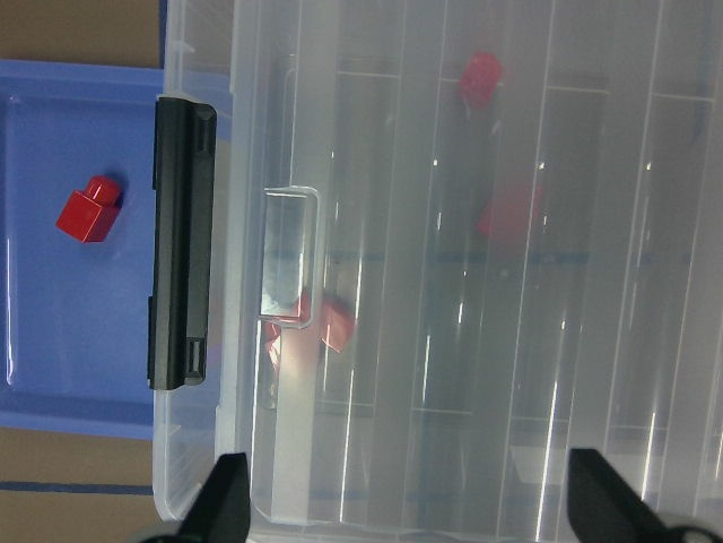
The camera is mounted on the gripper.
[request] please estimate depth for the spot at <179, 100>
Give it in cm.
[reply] It's roughly 30.4 centimetres from the lens.
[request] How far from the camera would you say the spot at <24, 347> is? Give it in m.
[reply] It's roughly 0.502 metres from the lens.
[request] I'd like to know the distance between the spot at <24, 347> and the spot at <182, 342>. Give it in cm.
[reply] The distance is about 28.0 centimetres.
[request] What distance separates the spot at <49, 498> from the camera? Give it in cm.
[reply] It's about 51.8 centimetres away.
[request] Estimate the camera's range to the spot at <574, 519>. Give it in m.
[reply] Roughly 0.141 metres from the viewpoint.
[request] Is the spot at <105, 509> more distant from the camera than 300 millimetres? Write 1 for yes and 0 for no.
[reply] 1
